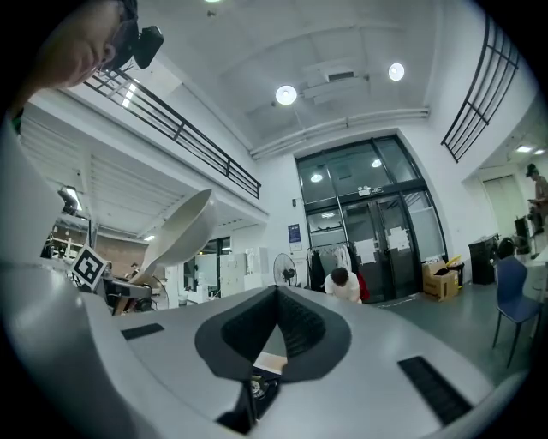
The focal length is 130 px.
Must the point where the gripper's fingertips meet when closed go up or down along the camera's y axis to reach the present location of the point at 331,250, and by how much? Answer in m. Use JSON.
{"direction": "down", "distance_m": 0.658}

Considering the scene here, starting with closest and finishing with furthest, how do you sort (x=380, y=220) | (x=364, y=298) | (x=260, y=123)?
(x=364, y=298)
(x=380, y=220)
(x=260, y=123)

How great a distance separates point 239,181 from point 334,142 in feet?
10.723

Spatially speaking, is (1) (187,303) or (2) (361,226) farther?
(1) (187,303)

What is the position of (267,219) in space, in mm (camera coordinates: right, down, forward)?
(-287, -32, 3782)

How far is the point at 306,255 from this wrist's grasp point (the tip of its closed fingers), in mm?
3177

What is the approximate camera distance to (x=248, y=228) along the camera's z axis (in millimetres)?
3983

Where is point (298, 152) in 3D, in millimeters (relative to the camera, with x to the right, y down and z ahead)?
(705, -2305, 3993)

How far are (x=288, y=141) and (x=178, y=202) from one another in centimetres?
360.8

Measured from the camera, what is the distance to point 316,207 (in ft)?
11.629

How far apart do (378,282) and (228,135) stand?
18.622 ft

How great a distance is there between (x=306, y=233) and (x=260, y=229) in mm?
1349

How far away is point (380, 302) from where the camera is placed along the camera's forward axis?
7.775 feet

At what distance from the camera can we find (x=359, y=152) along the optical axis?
138.75 inches

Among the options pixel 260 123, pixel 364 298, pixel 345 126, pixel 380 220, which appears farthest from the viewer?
pixel 260 123

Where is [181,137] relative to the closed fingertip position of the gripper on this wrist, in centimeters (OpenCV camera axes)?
(-170.1, -153.4, 163.3)

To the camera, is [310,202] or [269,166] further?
[269,166]

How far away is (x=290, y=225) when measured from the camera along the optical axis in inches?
136.19

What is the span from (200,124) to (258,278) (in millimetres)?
3873

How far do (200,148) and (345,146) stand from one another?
14.024 ft

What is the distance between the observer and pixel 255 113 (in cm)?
356.7

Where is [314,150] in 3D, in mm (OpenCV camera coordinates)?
(1258, -2379, 3949)

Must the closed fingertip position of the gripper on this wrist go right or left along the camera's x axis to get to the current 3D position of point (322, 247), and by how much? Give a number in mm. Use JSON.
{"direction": "right", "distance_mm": 1113}

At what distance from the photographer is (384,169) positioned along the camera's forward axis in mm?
3094

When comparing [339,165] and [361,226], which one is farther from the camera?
[339,165]

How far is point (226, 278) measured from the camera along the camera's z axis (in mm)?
3370

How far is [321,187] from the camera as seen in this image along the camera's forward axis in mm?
3721
